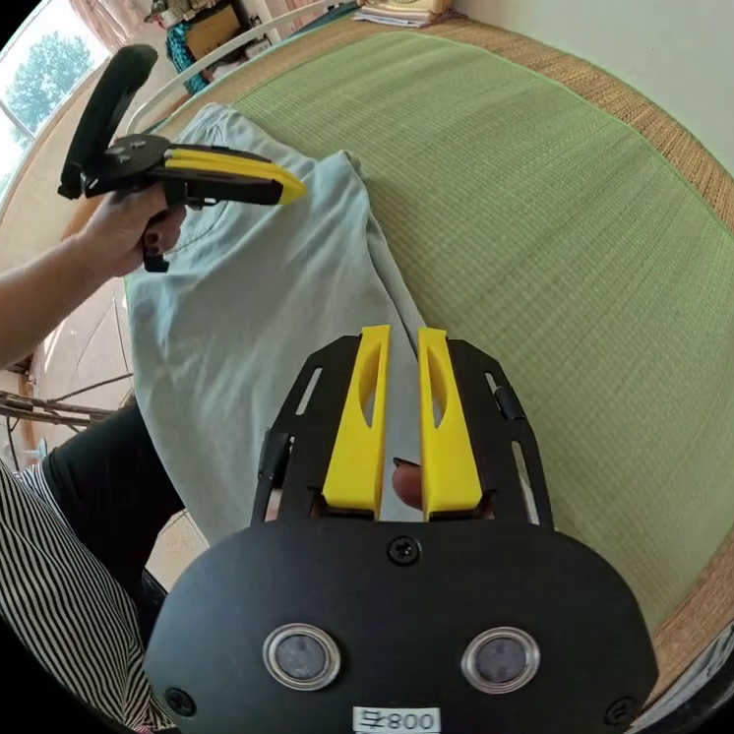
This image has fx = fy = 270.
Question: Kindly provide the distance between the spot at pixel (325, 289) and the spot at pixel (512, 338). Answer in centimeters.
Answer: 17 centimeters

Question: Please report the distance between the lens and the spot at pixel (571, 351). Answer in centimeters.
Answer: 20 centimeters

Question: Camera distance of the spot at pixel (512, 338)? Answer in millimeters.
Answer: 211 millimeters

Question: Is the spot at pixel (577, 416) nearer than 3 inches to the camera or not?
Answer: nope

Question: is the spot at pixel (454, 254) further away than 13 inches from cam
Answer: nope

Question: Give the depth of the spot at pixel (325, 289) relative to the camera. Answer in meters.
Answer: 0.24 meters

